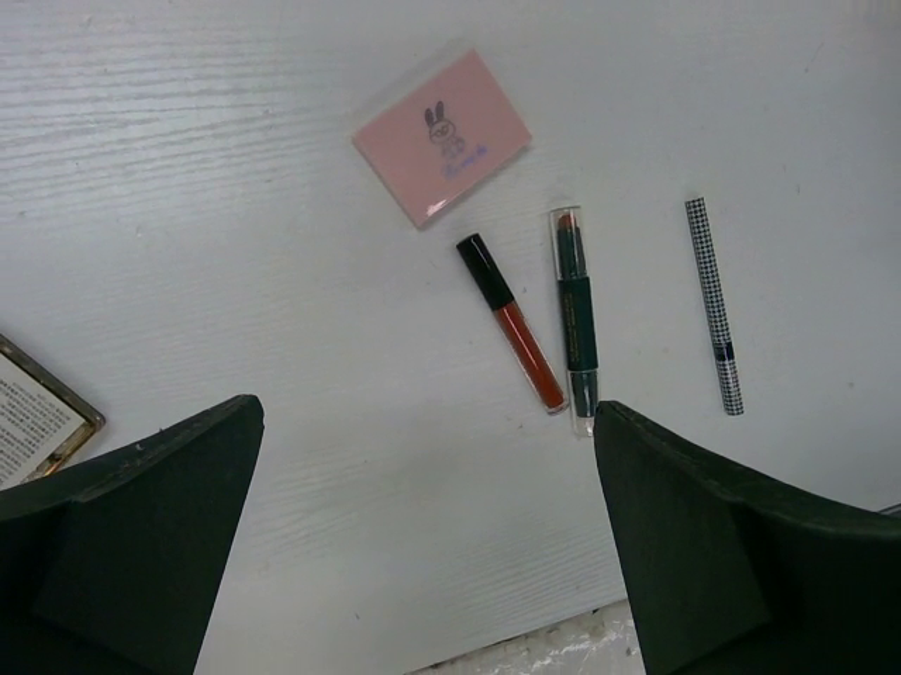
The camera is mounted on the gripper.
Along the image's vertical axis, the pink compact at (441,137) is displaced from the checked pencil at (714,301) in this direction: up.
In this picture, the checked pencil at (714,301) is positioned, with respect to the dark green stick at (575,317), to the right.
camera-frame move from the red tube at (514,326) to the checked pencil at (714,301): 0.118 metres right, 0.016 metres up and 0.032 metres forward
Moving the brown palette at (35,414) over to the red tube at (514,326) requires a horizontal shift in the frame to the right.
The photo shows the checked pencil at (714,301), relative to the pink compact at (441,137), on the right.
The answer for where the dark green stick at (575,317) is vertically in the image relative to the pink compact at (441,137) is down.
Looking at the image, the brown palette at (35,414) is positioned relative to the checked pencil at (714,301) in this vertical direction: down.
